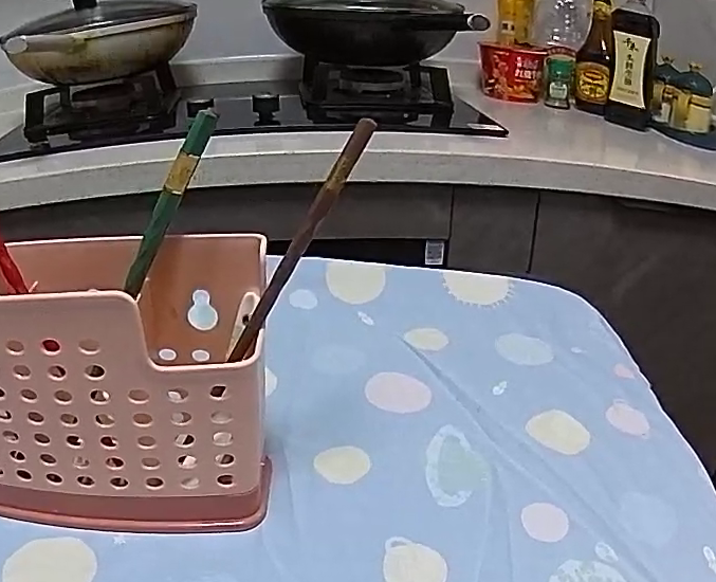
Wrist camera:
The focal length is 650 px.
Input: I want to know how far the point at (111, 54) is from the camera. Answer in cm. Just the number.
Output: 88.1
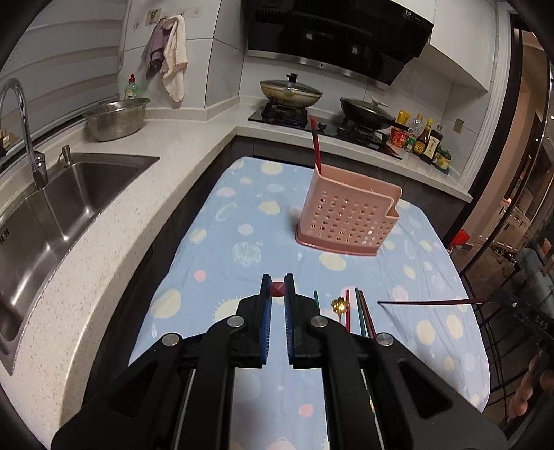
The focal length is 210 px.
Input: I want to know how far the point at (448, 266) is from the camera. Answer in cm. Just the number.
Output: 44.3
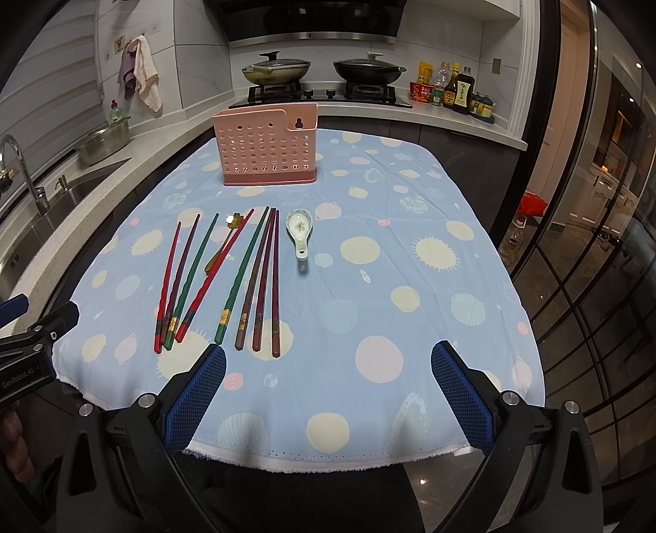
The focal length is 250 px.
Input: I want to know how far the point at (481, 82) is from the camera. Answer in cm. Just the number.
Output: 93.5
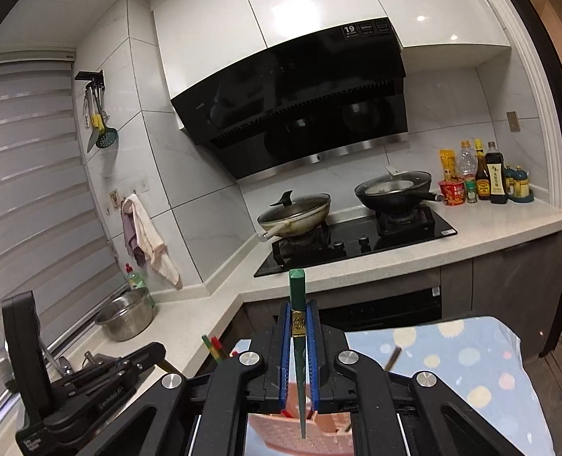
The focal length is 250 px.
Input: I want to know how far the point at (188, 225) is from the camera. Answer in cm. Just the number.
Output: 90.4
